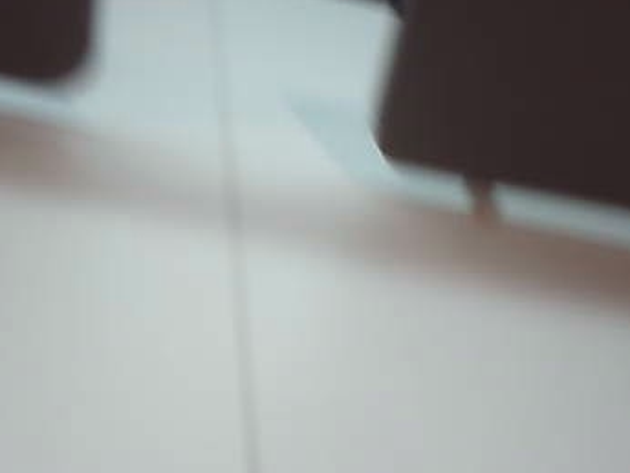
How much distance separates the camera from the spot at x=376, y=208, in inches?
24.0 in

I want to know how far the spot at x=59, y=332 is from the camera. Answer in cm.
38.1 cm

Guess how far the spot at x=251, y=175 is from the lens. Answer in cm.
60.2 cm

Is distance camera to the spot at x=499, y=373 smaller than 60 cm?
yes

